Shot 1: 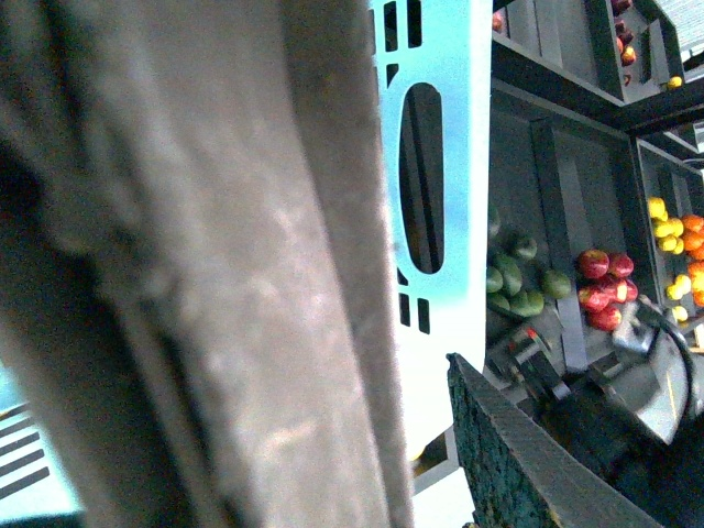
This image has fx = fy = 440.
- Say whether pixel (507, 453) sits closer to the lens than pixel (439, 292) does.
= yes
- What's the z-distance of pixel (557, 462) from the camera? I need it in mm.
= 66
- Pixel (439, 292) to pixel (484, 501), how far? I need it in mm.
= 173
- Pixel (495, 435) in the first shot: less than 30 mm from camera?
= no
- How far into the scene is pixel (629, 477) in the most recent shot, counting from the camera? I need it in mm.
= 239
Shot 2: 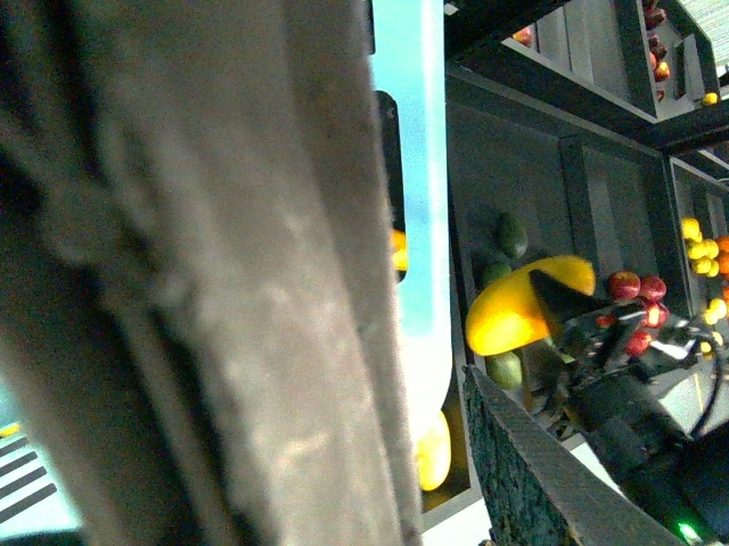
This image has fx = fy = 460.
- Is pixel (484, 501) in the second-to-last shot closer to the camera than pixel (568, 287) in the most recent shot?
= yes
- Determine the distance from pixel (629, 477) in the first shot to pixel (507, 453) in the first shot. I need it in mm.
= 227
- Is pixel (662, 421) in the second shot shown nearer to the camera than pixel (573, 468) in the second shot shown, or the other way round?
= pixel (573, 468) in the second shot shown
